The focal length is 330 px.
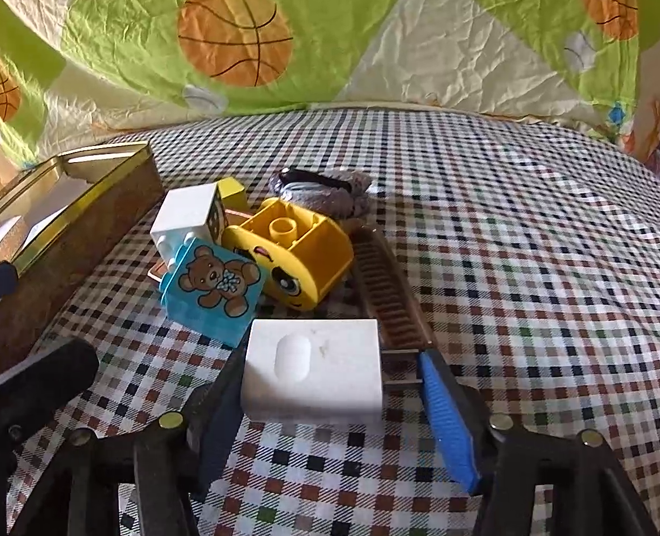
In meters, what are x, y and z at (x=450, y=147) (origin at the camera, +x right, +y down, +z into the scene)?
(0.128, -0.129, 0.321)

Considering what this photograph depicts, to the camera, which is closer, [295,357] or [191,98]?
[295,357]

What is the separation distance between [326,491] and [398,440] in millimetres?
34

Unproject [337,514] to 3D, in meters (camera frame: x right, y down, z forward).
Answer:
(0.002, 0.088, 0.094)

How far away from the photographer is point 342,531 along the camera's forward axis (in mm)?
90

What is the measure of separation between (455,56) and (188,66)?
353 mm

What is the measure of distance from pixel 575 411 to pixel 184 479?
0.512ft

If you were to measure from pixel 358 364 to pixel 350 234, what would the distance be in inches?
3.92

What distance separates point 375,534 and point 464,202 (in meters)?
0.224

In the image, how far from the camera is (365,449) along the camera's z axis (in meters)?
0.113

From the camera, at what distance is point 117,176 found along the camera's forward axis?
0.700ft

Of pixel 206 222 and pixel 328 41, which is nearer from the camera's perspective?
pixel 206 222

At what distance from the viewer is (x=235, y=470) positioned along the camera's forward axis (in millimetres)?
108

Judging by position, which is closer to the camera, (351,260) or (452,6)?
(351,260)

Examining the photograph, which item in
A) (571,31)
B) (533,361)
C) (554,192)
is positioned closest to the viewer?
(533,361)

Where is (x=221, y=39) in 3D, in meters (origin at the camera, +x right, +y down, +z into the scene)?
(-0.139, -0.293, 0.334)

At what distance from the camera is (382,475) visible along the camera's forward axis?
10.5 cm

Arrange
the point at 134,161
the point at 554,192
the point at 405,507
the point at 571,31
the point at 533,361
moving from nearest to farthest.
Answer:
the point at 405,507
the point at 533,361
the point at 134,161
the point at 554,192
the point at 571,31

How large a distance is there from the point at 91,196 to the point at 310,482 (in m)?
0.229

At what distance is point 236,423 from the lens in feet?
0.304

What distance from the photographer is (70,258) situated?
18.0cm

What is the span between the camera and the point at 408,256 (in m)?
0.196

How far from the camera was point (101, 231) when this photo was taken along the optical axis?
207 millimetres
